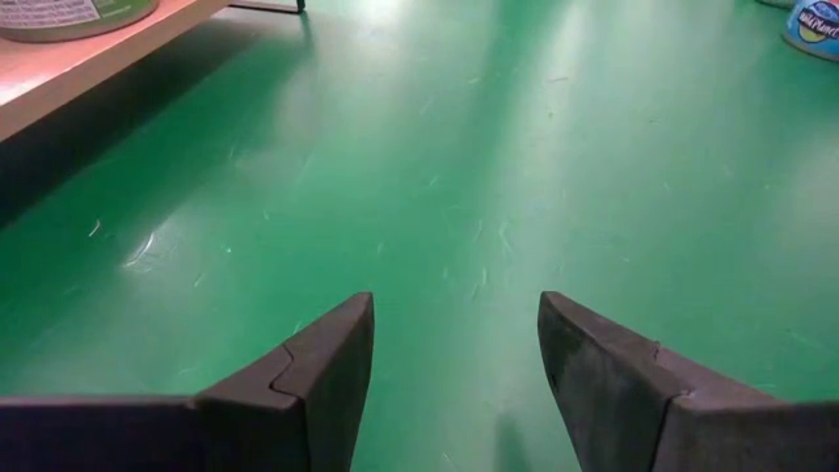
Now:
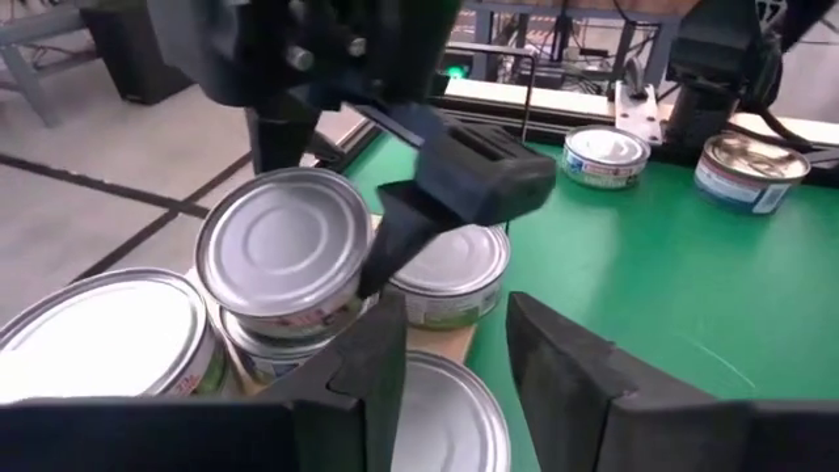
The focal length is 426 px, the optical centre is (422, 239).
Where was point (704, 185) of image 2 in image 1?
out of view
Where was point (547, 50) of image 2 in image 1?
out of view
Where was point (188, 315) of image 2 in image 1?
out of view
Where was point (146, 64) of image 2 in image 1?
out of view
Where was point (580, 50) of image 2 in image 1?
out of view
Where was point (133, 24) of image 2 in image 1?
out of view
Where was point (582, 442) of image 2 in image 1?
on the gripper
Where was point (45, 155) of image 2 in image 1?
out of view
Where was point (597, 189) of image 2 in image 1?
out of view
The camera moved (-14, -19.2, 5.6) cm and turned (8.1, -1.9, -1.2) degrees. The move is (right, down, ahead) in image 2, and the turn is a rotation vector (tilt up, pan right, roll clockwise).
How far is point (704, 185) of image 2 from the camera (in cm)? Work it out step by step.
Match in image 1: out of view, so can't triangulate
Depth ~ 42.5 cm
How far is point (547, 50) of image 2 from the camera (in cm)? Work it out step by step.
Match in image 1: out of view, so can't triangulate
Depth ~ 252.7 cm
